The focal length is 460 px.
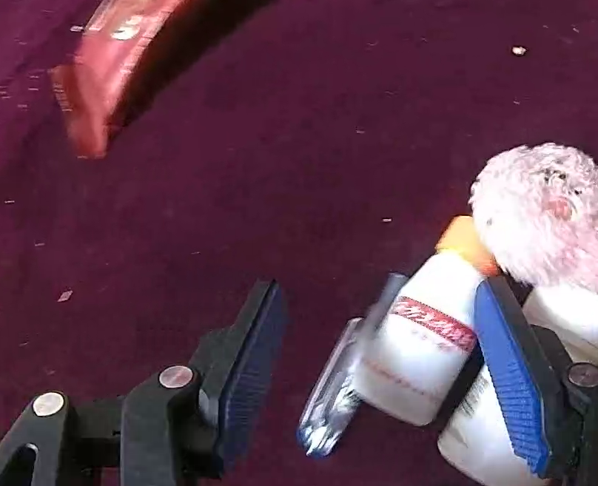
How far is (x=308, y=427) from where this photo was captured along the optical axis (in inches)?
5.79

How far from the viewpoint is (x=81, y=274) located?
22.7 centimetres

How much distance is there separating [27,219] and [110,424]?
0.245m

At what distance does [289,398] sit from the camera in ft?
0.523

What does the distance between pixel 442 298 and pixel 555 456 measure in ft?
0.200

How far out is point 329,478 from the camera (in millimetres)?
144

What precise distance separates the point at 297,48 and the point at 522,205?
0.143 metres

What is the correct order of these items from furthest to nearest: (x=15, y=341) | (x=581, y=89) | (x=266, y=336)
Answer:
(x=15, y=341) → (x=581, y=89) → (x=266, y=336)

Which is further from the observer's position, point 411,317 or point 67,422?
point 411,317

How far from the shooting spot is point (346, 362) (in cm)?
14.8

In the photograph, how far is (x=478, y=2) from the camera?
6.66 inches

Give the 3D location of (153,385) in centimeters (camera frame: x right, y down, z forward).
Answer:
(-2.8, 2.8, 8.2)

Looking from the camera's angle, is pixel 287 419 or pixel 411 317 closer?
pixel 411 317

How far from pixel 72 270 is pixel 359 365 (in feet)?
0.581

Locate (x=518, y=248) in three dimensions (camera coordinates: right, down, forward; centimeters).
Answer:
(5.5, 0.3, 10.7)

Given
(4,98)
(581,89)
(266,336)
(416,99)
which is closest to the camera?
(266,336)

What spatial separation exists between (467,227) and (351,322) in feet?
0.178

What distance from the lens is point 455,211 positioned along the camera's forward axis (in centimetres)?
15.1

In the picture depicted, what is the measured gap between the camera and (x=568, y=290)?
0.101 meters

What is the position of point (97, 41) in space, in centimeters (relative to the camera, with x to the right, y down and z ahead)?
(-12.8, -11.5, 24.1)

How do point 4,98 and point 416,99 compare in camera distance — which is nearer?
point 416,99

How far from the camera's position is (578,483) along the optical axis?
0.165ft

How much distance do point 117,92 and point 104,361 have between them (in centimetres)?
14.1
